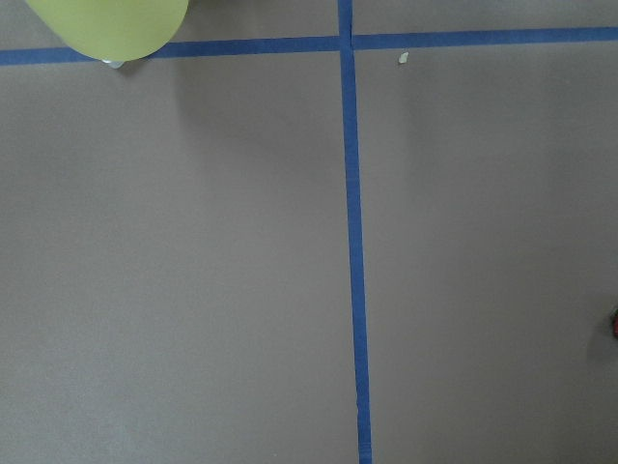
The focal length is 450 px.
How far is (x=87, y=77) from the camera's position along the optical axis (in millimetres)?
299

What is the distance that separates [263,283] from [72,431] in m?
0.17

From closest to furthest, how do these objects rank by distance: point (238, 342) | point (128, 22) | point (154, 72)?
point (128, 22)
point (154, 72)
point (238, 342)

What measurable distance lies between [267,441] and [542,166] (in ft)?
0.93

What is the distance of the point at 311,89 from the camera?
0.31 meters

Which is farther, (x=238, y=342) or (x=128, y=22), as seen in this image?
(x=238, y=342)

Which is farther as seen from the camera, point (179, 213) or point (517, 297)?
point (517, 297)

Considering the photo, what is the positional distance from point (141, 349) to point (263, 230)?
122 mm

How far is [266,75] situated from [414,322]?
205mm

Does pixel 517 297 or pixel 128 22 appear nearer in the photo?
pixel 128 22

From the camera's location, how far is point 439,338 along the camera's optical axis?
13.15 inches

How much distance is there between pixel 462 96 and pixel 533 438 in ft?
0.87

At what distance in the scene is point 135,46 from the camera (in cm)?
22.1

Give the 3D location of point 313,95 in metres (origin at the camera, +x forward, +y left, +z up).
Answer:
(0.310, -0.003, 0.096)

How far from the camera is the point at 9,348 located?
1.034 feet

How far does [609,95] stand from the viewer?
32.3 centimetres

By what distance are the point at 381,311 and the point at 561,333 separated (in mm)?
139

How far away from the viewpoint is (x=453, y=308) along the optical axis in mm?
332

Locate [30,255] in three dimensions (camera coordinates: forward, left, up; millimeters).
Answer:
(309, 193, -15)

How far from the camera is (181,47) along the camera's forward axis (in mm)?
301

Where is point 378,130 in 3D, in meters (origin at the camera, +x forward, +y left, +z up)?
(0.315, -0.048, 0.073)

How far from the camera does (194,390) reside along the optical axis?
0.33 m

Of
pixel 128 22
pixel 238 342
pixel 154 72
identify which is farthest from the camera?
pixel 238 342
